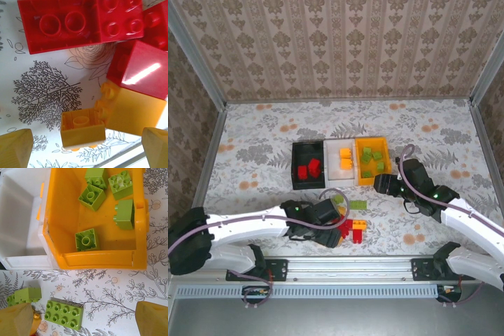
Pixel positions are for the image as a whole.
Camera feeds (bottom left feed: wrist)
1. gripper aperture needed for the flat green brick seen at (63, 314)? Tell me briefly.
37 millimeters, roughly.
2. Estimate how far from the lens the flat green brick seen at (63, 314) is. Tell me briefly.
About 224 millimeters.
3. i need the depth for the orange bin seen at (100, 259)
Tell me briefly.
Approximately 184 millimeters.
